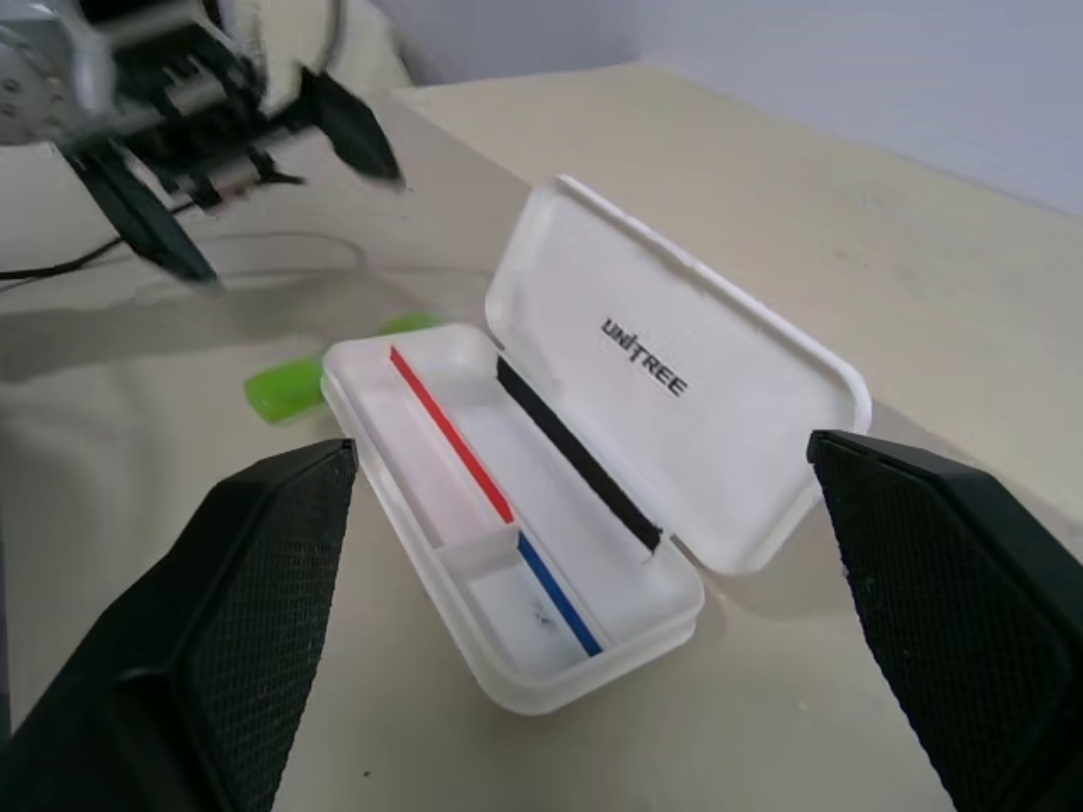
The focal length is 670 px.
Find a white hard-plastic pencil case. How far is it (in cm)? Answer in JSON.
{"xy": [559, 466], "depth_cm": 28.4}
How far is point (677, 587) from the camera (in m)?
0.243
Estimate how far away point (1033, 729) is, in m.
0.059
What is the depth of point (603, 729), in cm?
20.9
